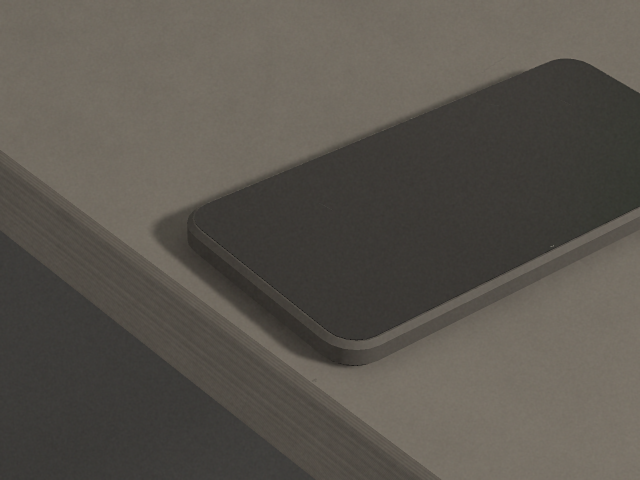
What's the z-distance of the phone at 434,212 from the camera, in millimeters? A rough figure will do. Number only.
510
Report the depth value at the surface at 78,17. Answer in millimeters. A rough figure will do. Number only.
605
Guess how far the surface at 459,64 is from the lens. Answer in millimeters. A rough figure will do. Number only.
592
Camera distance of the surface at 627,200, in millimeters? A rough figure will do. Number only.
520
